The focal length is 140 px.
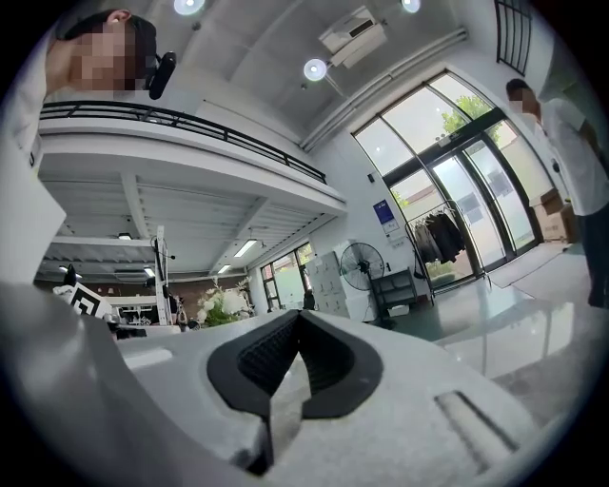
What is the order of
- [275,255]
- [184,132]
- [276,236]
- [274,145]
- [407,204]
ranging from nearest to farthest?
[184,132] < [407,204] < [274,145] < [276,236] < [275,255]

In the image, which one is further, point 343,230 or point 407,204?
point 343,230

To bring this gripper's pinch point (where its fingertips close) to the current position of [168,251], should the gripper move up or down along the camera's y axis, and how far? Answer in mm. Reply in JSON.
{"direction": "down", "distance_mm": 279}

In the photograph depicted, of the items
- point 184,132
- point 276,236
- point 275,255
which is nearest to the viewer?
point 184,132

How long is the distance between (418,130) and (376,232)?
2649 mm

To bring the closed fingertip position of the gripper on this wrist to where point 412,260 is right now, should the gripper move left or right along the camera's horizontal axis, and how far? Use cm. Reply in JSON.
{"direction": "right", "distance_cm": 209.5}

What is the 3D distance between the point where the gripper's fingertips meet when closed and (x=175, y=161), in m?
1.806

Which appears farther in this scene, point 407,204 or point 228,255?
point 228,255

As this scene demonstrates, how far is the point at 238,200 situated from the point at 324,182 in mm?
2405

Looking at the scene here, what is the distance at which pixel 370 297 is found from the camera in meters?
2.404

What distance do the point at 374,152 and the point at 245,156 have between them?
3110 millimetres

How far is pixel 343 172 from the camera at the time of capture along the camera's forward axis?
3452 mm

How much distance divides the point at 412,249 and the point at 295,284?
3.706 meters

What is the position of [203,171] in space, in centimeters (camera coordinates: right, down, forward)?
(-107.6, -74.9, 132.0)

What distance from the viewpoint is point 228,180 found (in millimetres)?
1572

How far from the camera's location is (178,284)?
4636 millimetres

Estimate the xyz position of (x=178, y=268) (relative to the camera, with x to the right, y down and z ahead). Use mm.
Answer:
(-4723, 1124, 4506)

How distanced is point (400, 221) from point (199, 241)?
459.8cm

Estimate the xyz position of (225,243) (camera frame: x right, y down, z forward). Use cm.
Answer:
(-207.6, 12.1, 372.0)

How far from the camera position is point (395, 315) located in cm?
210.7

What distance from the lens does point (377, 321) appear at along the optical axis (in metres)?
2.180

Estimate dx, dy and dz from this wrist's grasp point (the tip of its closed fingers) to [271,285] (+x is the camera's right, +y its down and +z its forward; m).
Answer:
(-1.209, 1.861, 5.626)

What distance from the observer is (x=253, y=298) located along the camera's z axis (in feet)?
19.640

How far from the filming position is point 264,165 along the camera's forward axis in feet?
6.061

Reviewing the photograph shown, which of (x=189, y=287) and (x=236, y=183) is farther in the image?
(x=189, y=287)

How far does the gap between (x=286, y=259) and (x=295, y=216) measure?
2.226 m

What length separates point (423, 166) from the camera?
89.87 inches
